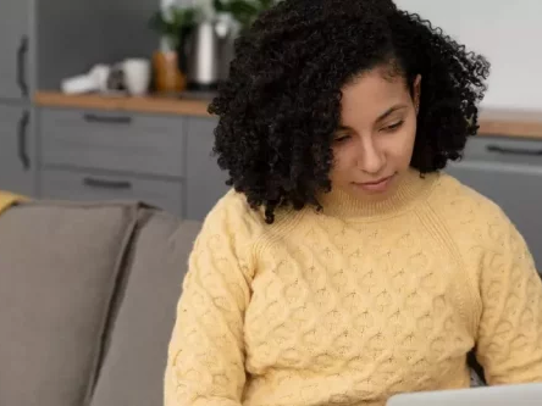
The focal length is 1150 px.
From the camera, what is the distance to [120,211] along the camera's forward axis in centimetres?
207

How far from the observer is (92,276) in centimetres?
202

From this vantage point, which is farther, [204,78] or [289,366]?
[204,78]

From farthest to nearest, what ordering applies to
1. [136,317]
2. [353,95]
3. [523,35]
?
[523,35], [136,317], [353,95]

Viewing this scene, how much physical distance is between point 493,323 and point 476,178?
1.74m

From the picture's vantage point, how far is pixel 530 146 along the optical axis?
313 cm

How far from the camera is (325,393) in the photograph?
1499 mm

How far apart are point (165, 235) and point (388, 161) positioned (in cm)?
61

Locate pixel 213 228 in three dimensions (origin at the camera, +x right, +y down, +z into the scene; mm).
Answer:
(-78, 35, 1565)

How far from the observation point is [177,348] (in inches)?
59.6

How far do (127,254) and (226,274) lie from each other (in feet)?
1.81

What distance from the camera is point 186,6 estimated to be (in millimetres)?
4190

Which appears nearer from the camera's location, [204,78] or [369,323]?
[369,323]

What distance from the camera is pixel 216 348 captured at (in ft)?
4.89

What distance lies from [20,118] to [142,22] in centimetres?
59

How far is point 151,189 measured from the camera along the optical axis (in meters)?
3.82

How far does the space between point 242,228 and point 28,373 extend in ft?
2.13

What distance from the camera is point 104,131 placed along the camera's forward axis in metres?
3.88

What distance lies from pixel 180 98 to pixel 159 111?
0.36 feet

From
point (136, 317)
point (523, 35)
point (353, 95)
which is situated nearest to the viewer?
point (353, 95)

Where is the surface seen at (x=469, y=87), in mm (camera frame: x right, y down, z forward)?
(280, -164, 1617)

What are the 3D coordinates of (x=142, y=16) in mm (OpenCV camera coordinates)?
(-473, -687, 4264)

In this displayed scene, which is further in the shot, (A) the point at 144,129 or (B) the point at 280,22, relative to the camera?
(A) the point at 144,129
